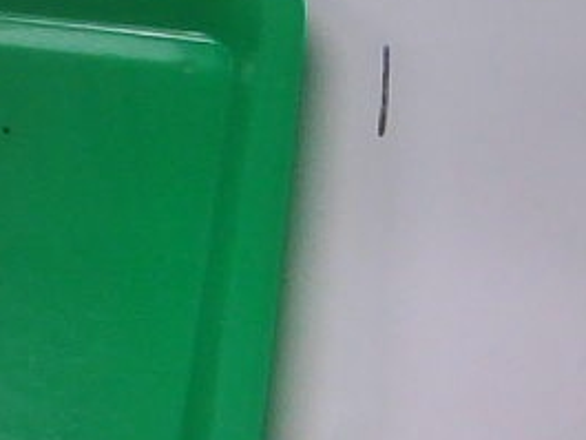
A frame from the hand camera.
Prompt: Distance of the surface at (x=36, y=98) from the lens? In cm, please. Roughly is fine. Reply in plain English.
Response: It's roughly 37 cm from the lens.

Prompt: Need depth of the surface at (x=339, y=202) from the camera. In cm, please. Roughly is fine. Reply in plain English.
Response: About 36 cm from the camera.

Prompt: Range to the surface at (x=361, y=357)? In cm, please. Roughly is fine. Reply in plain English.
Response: Somewhere near 33 cm.

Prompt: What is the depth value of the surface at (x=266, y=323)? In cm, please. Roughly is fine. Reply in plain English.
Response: Its depth is about 30 cm.

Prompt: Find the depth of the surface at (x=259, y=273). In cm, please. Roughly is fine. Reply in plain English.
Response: The camera is 31 cm from the surface at (x=259, y=273).

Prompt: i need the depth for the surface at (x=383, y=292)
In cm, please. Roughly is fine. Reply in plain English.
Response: It's roughly 34 cm from the lens.

